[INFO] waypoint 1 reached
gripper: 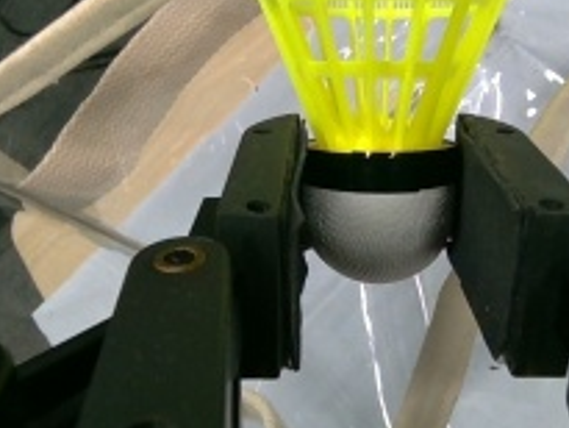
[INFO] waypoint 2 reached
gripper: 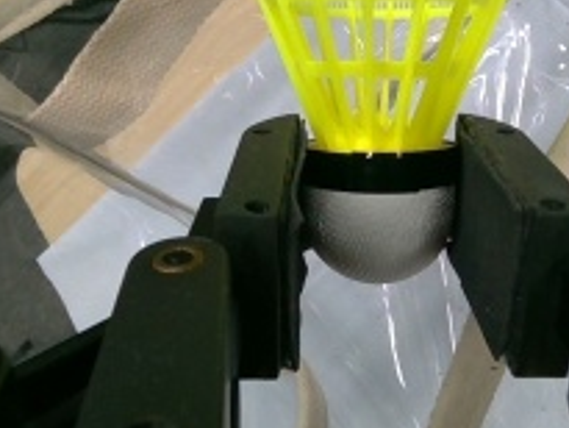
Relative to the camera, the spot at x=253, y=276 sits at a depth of 0.077 meters.
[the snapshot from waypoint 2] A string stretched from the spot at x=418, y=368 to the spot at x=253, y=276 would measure 0.221 meters.
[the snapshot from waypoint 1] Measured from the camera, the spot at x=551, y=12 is 0.305 meters away.
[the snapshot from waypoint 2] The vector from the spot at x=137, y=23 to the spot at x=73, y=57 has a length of 1.274 meters.
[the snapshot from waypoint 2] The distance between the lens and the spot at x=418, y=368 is 0.279 meters.
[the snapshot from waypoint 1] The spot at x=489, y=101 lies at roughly 0.307 meters from the camera.
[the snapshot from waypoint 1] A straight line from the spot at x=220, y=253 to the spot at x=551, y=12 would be 0.299 meters long.
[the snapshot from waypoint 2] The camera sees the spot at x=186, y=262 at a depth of 0.074 meters.
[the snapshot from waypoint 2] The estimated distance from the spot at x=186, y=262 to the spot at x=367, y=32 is 0.035 meters.
